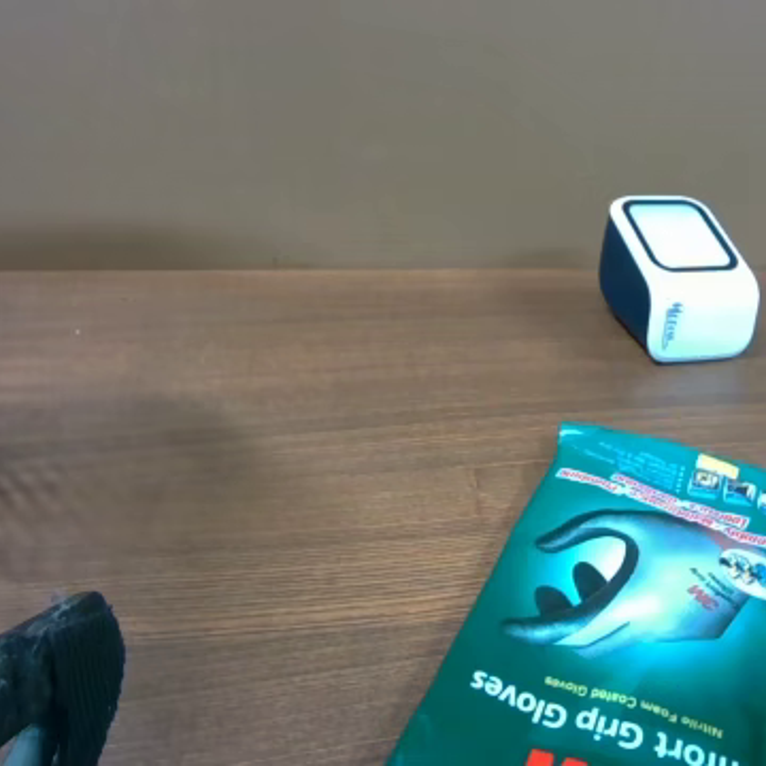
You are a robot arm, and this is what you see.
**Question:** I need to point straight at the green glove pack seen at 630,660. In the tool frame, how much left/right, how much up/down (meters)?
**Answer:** Right by 0.057 m / down by 0.134 m.

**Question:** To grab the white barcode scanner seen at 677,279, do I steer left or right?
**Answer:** Right.

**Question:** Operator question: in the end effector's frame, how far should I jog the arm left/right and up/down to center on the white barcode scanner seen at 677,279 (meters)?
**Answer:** Right by 0.136 m / down by 0.073 m.

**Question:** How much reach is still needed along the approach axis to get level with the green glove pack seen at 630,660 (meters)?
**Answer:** Roughly 0.116 m.

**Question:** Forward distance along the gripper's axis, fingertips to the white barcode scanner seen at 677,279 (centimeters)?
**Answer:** Roughly 39.2 cm.

